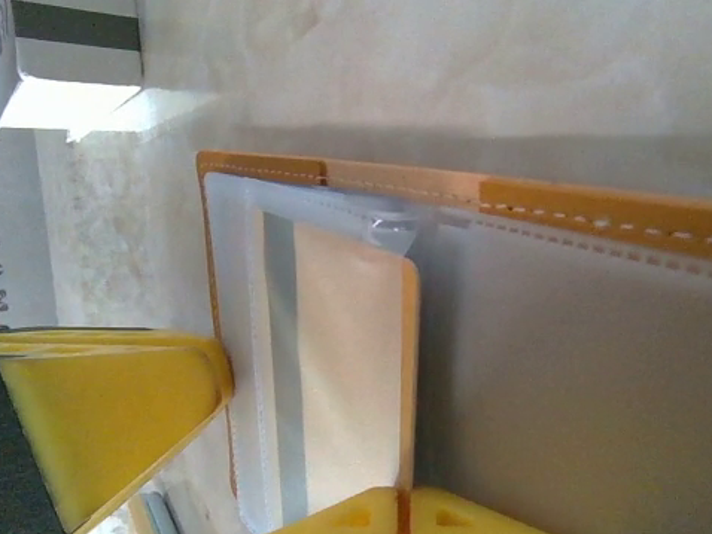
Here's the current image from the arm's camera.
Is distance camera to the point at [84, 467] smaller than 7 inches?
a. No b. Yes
b
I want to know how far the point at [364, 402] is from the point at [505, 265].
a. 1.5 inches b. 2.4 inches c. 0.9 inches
a
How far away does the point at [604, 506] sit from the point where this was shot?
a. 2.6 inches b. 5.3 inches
a
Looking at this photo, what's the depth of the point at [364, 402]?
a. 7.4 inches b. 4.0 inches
b
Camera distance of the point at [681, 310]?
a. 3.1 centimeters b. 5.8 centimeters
b
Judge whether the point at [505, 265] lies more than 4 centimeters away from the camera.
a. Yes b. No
a
